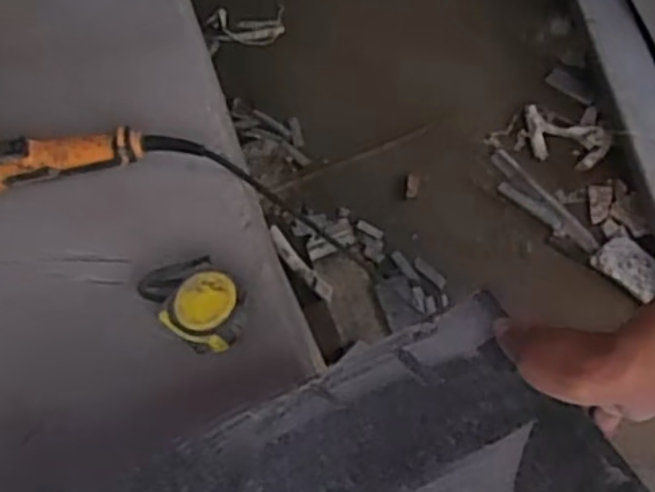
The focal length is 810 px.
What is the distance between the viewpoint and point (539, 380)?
54.6 cm

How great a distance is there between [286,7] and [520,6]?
54.0 centimetres

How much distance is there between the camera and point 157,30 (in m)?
0.855

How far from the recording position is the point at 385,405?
0.571 meters

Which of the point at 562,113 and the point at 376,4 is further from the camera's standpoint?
the point at 376,4

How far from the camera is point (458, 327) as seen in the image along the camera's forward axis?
2.016 ft

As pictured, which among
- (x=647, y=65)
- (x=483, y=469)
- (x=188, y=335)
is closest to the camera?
(x=483, y=469)

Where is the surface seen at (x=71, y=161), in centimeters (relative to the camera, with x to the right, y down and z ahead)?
(-22.6, -7.5, 75.2)

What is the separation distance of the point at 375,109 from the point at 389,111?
31 millimetres

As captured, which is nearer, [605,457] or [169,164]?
[605,457]

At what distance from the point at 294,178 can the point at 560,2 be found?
29.13 inches

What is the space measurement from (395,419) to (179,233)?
278mm

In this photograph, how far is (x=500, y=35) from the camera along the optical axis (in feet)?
5.791

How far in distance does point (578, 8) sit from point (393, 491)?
1.458 meters

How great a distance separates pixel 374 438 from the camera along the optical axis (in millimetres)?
556

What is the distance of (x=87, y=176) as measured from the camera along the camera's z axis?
0.764 meters

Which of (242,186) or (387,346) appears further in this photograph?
(242,186)

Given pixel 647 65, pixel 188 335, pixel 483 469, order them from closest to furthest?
pixel 483 469 < pixel 188 335 < pixel 647 65

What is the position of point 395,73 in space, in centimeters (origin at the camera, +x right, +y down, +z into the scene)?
(15.4, -38.8, 181.6)

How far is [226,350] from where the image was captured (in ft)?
2.198

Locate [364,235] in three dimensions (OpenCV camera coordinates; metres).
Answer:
(0.073, -0.021, 1.582)

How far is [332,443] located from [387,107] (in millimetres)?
1334

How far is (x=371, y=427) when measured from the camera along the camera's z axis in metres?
0.561
